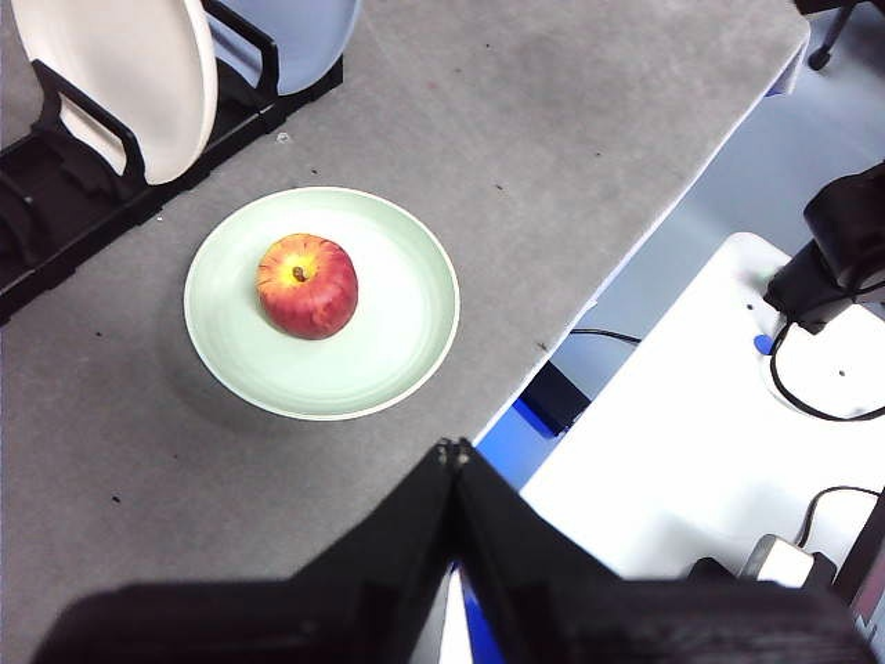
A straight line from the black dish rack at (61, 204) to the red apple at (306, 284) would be 9 inches long.
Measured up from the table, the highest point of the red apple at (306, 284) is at 3 inches.
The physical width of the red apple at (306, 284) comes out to 3 inches.
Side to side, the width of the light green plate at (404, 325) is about 8 inches.
